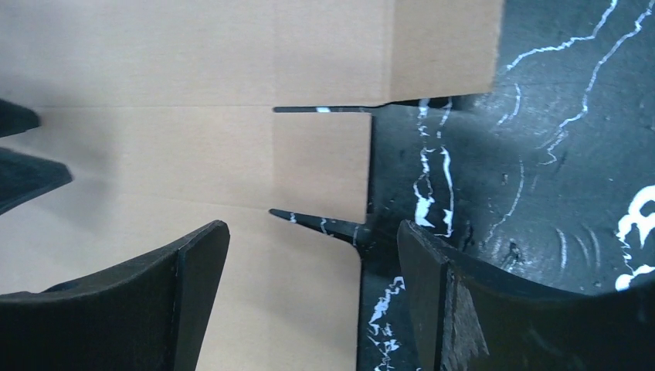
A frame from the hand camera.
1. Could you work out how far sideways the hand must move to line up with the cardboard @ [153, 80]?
left by 0.10 metres
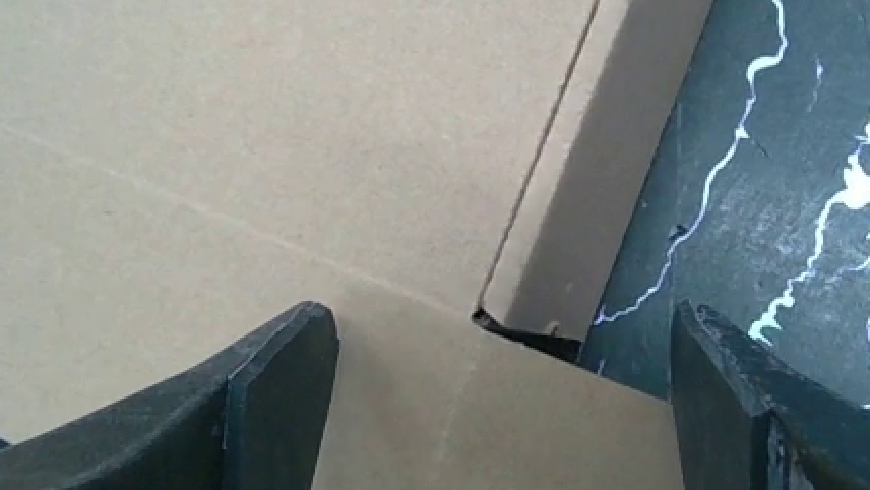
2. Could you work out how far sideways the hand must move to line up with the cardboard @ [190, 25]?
left by 0.06 metres
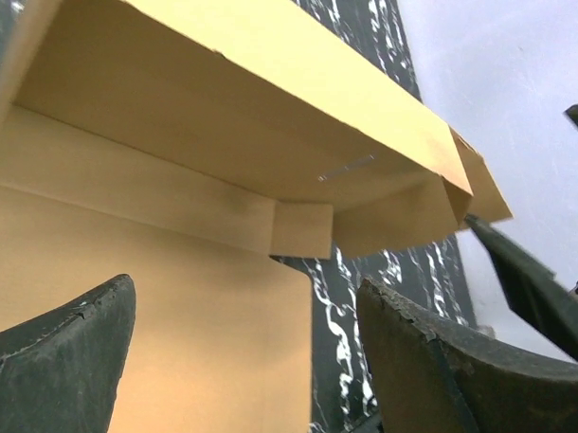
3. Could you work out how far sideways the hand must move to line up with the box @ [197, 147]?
left by 0.04 metres
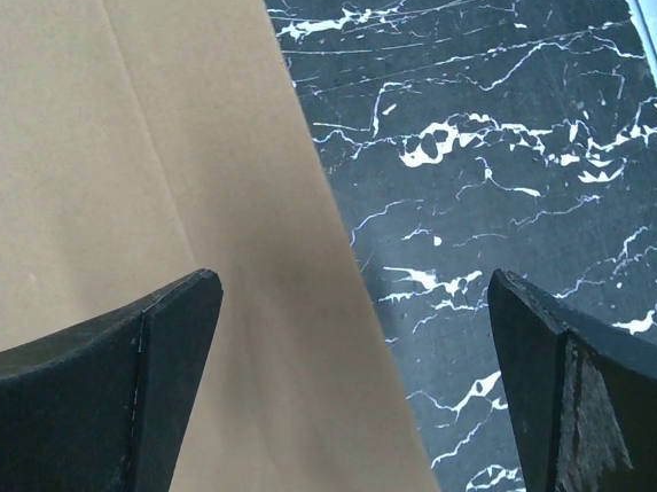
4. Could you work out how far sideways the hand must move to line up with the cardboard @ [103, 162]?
left by 0.10 metres
